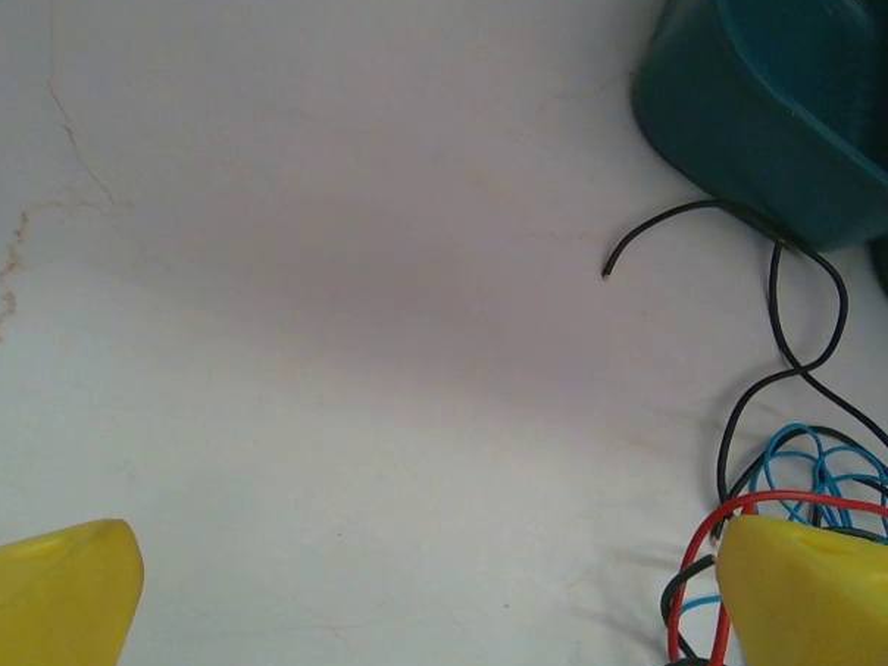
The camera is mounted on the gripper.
Relative to where the gripper currently aims, the teal bin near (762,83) lies 127 mm to the right and 63 mm up.
For the fingertips to be even with the teal bin, the arm must advance 167 mm.
